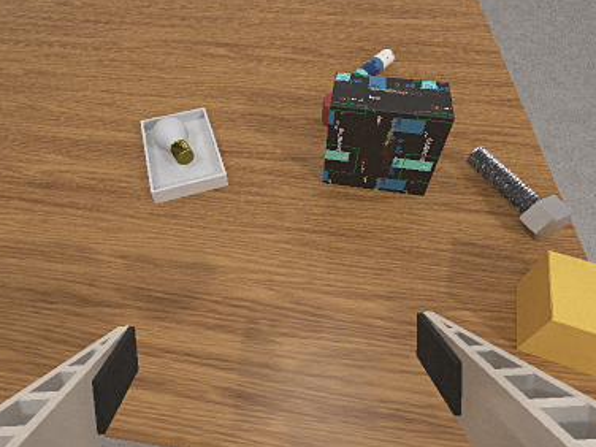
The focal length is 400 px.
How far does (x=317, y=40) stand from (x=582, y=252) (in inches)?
14.58

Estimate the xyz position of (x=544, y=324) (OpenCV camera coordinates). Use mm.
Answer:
(144, 56, 253)

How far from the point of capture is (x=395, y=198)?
0.35 metres

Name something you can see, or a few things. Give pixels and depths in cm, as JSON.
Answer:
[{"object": "box", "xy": [385, 132], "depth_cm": 30.3}, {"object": "battery", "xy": [376, 64], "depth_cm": 44.5}, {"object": "cube", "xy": [580, 314], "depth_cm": 24.6}, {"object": "bolt", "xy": [522, 198], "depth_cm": 33.0}, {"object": "tray", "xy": [179, 173], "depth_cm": 36.2}, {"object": "bulb", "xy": [173, 138], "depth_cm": 35.1}]

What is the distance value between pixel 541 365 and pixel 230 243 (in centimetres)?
22.6

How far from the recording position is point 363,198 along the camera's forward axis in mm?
354

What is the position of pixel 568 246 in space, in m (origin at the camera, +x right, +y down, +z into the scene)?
(0.211, 0.015, 0.331)

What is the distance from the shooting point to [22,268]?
0.31 meters

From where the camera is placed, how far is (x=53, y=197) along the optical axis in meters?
0.35

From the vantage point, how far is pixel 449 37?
513 millimetres

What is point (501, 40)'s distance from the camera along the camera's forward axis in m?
1.97

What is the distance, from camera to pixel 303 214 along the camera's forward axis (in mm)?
342

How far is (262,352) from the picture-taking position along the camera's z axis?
0.911 feet
